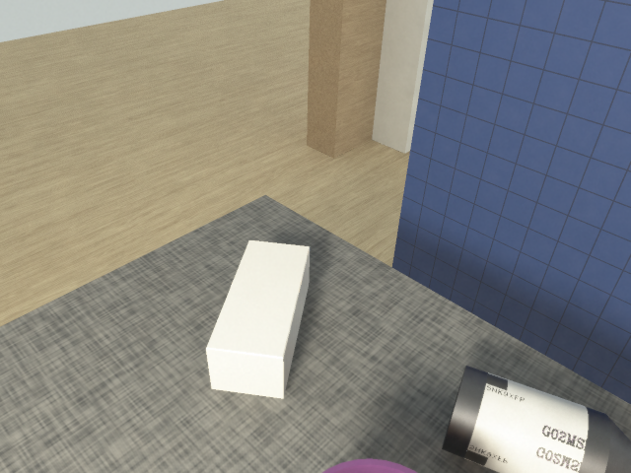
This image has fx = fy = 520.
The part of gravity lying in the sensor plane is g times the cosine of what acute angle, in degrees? 37
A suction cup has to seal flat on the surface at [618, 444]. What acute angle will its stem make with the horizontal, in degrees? 56
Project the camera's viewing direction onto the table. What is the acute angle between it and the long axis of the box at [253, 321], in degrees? 7
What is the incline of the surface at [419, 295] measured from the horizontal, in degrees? 0
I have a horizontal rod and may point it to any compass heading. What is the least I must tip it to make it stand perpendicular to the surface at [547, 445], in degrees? 47
